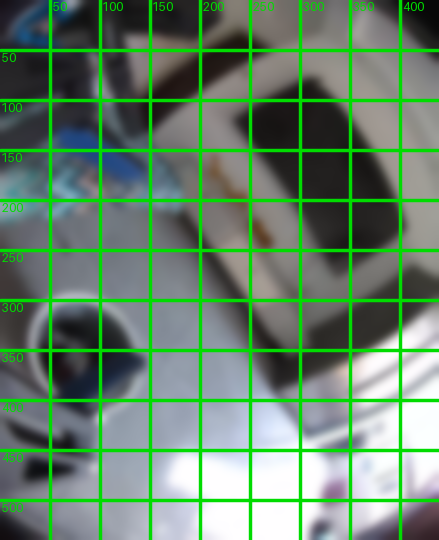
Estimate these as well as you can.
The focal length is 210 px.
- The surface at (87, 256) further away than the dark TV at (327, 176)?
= no
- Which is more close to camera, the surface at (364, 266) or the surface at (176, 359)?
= surface at (176, 359)
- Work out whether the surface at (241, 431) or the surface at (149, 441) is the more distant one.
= surface at (241, 431)
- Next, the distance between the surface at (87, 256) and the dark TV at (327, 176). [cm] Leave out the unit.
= 165.0
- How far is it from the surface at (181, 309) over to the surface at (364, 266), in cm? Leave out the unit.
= 160.8
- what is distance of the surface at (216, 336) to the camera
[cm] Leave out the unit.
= 121.6
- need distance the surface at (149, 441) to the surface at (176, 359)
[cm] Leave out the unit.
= 40.1
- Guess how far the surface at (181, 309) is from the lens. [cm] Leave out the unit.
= 108.2
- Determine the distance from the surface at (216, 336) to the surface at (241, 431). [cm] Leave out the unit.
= 62.0
